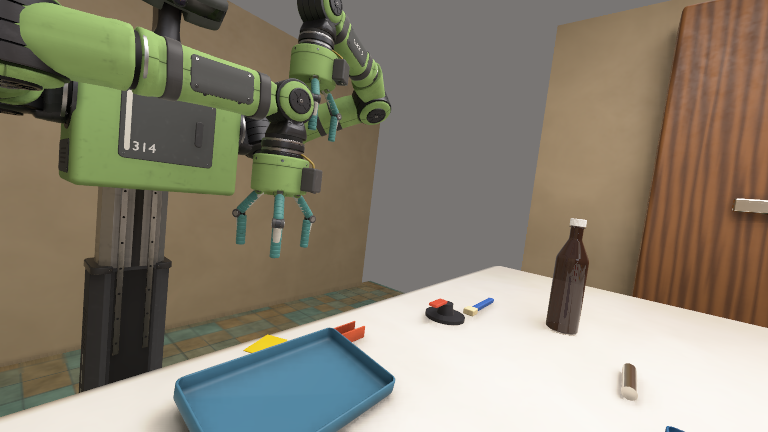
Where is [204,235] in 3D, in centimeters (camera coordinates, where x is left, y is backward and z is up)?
(132.3, -227.1, -14.4)

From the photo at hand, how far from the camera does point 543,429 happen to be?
0.378m

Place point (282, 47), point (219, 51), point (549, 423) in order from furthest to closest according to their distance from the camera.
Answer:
point (282, 47) > point (219, 51) > point (549, 423)

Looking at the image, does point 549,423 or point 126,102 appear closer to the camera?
point 549,423

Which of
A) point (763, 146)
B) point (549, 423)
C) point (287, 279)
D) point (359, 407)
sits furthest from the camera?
point (287, 279)

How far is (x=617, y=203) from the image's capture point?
1.810 meters

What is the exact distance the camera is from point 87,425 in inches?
12.09

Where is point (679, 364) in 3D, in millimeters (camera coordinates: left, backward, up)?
(-582, -607, -292)

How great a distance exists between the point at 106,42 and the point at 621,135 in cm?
226.2

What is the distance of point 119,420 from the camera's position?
0.318 meters

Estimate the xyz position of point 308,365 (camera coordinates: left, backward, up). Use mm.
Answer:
(103, -421, -204)

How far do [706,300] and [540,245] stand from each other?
799 millimetres

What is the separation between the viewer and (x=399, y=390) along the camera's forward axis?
1.382 ft

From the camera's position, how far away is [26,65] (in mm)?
270

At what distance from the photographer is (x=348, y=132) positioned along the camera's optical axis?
3.234m

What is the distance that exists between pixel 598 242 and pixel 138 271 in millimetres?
2196

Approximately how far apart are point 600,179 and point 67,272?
3141 mm

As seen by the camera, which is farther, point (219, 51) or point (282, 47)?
point (282, 47)

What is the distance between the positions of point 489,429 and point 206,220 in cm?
238.9

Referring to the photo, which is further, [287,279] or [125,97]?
[287,279]

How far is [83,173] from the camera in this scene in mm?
514

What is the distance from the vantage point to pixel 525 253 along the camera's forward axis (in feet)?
6.952
